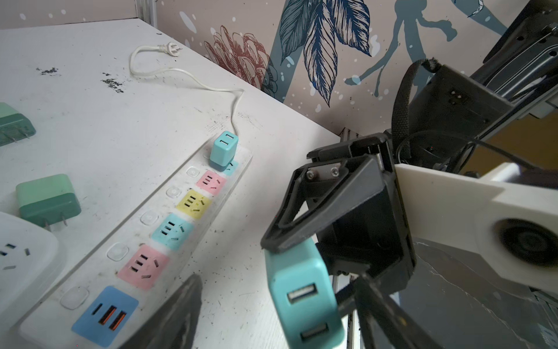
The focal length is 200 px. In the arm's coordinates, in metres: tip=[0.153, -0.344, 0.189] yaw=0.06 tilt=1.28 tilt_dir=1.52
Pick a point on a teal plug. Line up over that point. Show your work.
Teal plug: at (301, 290)
Where the gripper would land: (276, 283)
Offset right in the picture: about 0.006 m
Offset up in the picture: about -0.006 m
Picture right, in the arm's axes = (cos(yaw), sin(yaw)) = (cos(0.06), sin(0.06)) = (0.998, 0.060)
Picture up, in the arm's axes = (-sin(yaw), cos(yaw)) = (-0.060, 0.998)
Move = offset right * picture right + offset up * picture up = 0.006 * (0.998, 0.060) + (-0.006) * (-0.060, 0.998) = (0.006, -0.006) m
Target = tip + move = (0.153, -0.344) + (0.006, -0.006) = (0.159, -0.350) m
Distance to move = sqrt(0.006^2 + (-0.006)^2) = 0.008 m
Lined up before the move (within 0.02 m)? 0.008 < 0.02, so yes
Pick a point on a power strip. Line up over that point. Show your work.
Power strip: at (94, 273)
Where the gripper would land: (276, 283)
Offset right in the picture: about -0.131 m
Offset up in the picture: about 0.039 m
Picture right, in the arm's axes = (cos(yaw), sin(yaw)) = (cos(0.06), sin(0.06)) = (0.998, 0.060)
Picture up, in the arm's axes = (-sin(yaw), cos(yaw)) = (-0.060, 0.998)
Move = offset right * picture right + offset up * picture up = -0.131 * (0.998, 0.060) + 0.039 * (-0.060, 0.998) = (-0.133, 0.031) m
Target = tip + move = (0.153, -0.344) + (-0.133, 0.031) = (0.020, -0.313) m
Distance to move = sqrt((-0.133)^2 + 0.031^2) = 0.137 m
Lined up before the move (within 0.02 m)? 0.137 >= 0.02, so no
